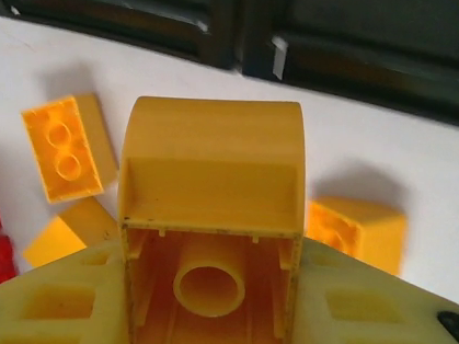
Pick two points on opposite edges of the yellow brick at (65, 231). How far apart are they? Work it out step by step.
Actual size ≈ 4.1 cm
Edge pixels: (30, 244), (110, 215)
Size in the image = √((110 - 30)² + (244 - 215)²) = 85 px
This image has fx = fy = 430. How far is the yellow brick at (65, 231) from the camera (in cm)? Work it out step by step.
Depth = focal length · actual size / size in the image = 430 · 4.1 / 85 = 20.7 cm
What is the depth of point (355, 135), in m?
0.196
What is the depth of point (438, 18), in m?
0.179
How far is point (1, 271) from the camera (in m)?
0.241
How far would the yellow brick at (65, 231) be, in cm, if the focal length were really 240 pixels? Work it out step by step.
Depth = focal length · actual size / size in the image = 240 · 4.1 / 85 = 11.6 cm
